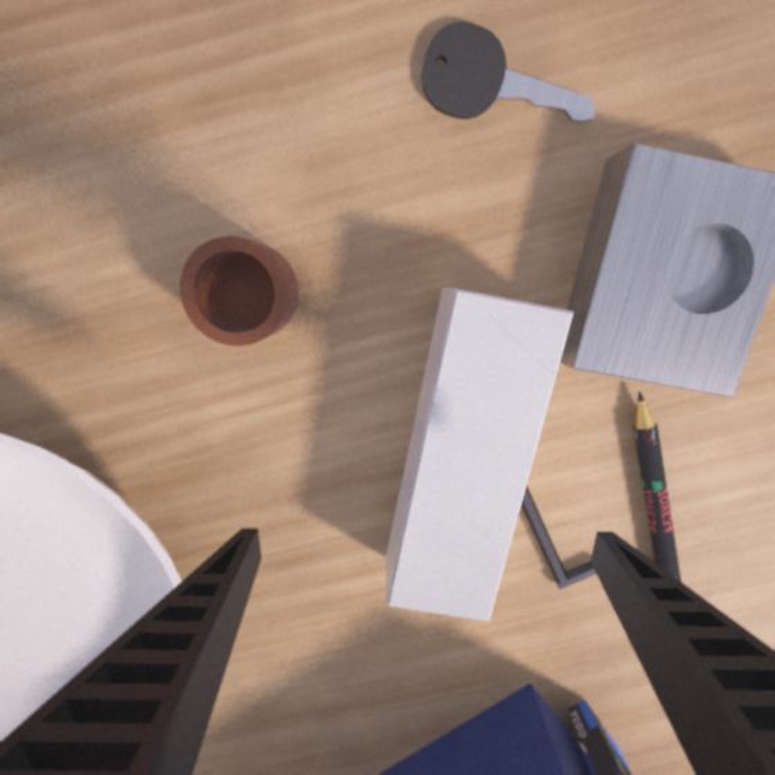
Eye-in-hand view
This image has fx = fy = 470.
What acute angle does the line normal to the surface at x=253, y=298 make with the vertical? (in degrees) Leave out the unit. 0
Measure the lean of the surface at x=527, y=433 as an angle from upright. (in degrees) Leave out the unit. 90
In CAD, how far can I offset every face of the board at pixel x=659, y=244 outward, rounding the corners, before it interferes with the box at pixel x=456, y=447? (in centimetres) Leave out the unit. 1
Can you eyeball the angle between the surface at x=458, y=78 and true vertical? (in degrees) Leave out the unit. 90
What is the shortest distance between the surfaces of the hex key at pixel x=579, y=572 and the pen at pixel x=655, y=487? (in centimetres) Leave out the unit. 2
